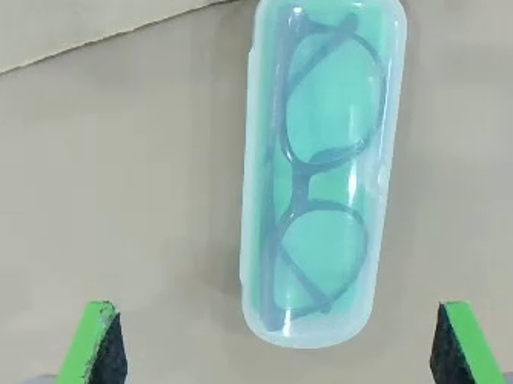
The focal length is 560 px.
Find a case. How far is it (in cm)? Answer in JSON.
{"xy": [323, 163], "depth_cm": 22.4}
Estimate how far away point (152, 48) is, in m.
0.222
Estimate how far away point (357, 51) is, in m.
0.213
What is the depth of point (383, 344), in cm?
29.0
